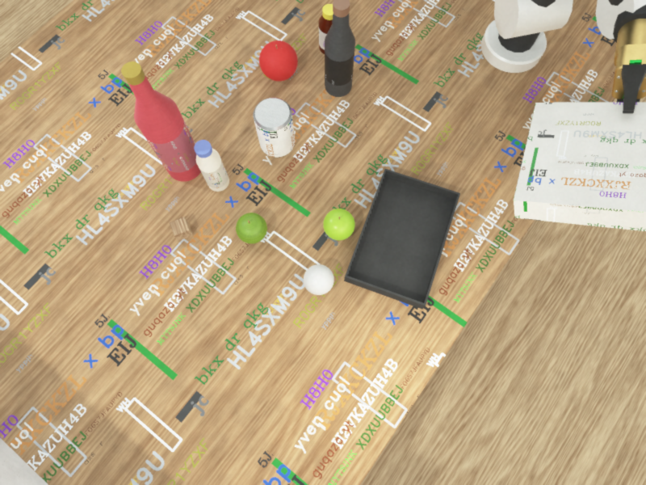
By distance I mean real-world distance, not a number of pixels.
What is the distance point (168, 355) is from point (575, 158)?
77.4 cm

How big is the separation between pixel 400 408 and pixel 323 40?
2.539ft

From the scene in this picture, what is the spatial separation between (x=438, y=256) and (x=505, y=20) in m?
0.510

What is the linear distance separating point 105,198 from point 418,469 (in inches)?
43.54

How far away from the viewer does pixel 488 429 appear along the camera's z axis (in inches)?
56.74

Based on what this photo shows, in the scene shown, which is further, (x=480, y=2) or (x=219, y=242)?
(x=480, y=2)

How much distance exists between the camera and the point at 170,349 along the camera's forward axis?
901mm

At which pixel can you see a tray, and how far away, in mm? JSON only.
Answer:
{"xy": [403, 238], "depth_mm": 965}

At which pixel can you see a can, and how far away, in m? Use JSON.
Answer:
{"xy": [274, 127], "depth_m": 0.927}

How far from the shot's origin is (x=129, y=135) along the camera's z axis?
1049 millimetres

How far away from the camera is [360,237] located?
0.937 metres

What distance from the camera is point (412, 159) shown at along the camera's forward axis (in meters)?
1.026

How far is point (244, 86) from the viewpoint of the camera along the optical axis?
3.571 feet

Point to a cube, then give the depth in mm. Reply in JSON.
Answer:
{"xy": [181, 229], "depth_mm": 946}

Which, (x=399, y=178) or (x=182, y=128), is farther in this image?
(x=399, y=178)

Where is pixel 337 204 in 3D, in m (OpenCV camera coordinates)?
(0.030, -0.076, 0.993)

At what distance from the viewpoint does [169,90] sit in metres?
1.086

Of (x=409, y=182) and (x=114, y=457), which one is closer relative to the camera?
(x=114, y=457)

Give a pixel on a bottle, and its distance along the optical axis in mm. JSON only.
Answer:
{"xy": [162, 125], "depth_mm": 831}

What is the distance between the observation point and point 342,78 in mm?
1020

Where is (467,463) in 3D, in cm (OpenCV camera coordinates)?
(41.6, 63.4, 141.2)
